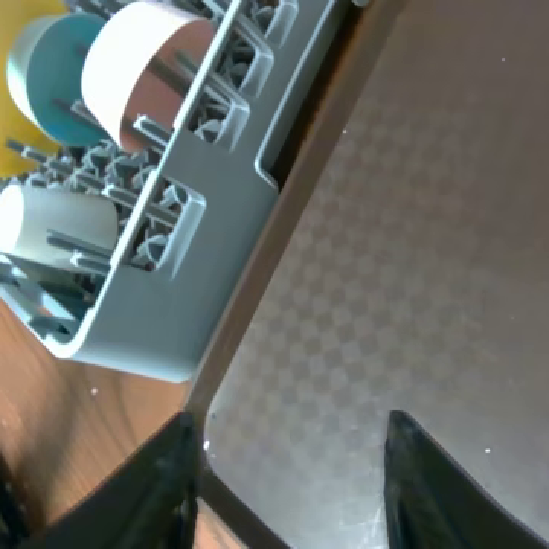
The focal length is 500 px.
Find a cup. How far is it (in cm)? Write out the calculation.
Location: (34, 211)
Edges: (48, 264), (59, 191)
Apparent size = sqrt((59 - 48)^2 + (264 - 191)^2) = 74 px
Actual size ≈ 6.1 cm
Depth = focal length * actual size / apparent size = 500 * 6.1 / 74 = 41.2 cm
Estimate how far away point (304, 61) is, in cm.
35.3
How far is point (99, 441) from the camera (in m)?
0.421
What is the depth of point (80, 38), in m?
0.427
